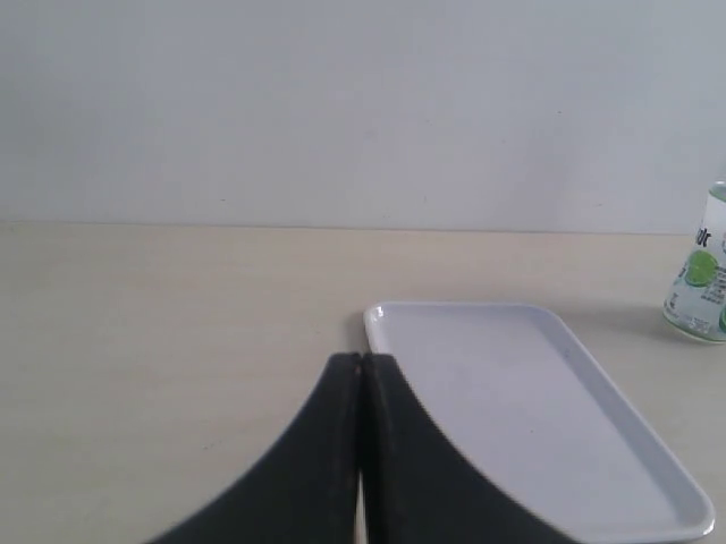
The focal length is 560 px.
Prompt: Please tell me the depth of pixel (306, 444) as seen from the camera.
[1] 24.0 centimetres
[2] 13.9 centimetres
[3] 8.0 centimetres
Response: [3] 8.0 centimetres

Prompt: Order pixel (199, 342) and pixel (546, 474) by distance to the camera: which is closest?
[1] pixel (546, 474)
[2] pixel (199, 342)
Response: [1] pixel (546, 474)

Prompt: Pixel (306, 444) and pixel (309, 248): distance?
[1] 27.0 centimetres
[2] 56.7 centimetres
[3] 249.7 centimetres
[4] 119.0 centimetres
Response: [2] 56.7 centimetres

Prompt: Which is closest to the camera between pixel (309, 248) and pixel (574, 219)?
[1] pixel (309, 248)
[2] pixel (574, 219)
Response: [1] pixel (309, 248)

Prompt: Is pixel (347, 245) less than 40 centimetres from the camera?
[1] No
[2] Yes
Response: [1] No

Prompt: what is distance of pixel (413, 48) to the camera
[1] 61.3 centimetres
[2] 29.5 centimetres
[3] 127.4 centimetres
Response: [1] 61.3 centimetres

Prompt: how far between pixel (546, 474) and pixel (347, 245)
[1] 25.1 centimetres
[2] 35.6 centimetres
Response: [2] 35.6 centimetres

